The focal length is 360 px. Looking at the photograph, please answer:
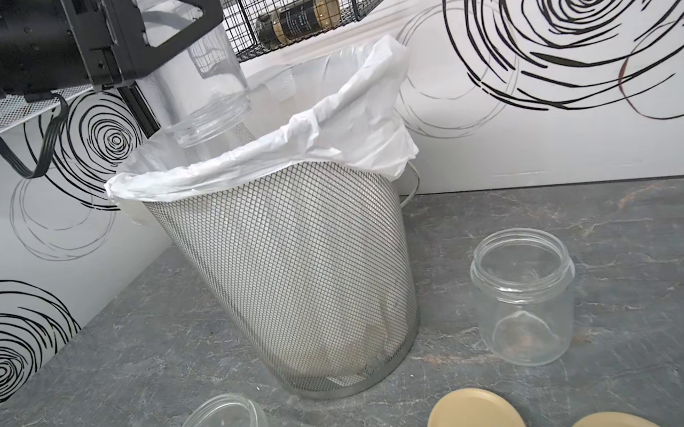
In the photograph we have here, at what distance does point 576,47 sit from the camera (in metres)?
0.511

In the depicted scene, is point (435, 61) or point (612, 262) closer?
point (612, 262)

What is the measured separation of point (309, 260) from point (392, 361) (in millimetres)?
175

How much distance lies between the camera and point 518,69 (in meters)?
0.551

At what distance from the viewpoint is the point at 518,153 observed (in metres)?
0.608

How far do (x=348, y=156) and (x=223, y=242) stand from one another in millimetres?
115

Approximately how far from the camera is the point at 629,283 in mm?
398

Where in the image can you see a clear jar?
(206, 77)

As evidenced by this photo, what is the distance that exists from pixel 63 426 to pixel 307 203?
532 mm

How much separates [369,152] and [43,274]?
0.775 m

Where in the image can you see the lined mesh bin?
[289,283]

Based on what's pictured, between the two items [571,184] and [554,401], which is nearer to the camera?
[554,401]

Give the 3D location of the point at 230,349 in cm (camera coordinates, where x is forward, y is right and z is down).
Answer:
(50.3, -16.4, 18.8)

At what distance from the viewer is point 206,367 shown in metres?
0.491

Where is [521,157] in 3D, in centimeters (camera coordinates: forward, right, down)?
(60.7, 28.7, -8.1)

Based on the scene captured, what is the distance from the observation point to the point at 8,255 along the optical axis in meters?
0.647

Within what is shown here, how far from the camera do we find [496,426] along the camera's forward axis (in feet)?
0.989

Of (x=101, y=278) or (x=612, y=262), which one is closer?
(x=612, y=262)

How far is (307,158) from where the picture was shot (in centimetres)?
24.5
